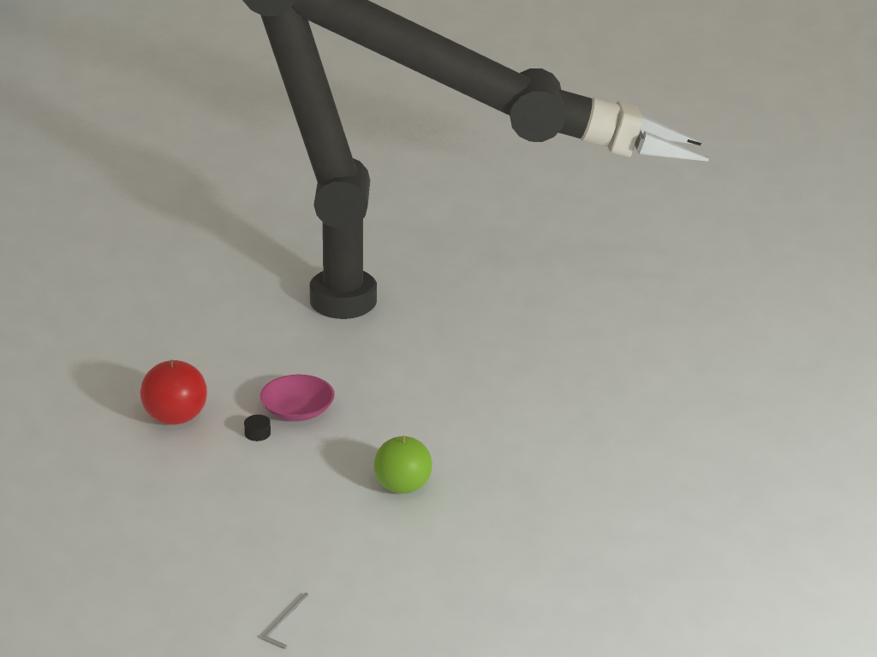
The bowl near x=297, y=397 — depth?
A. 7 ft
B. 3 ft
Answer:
A. 7 ft
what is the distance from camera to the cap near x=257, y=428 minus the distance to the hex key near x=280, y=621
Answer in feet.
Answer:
1 ft
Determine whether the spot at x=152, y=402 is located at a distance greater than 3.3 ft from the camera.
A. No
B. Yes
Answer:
B. Yes
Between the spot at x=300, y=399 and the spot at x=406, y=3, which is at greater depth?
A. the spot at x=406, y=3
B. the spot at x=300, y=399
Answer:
A. the spot at x=406, y=3
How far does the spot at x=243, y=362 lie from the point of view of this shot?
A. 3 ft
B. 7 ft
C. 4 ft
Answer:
B. 7 ft
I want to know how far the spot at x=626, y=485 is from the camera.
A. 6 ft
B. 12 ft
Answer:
A. 6 ft
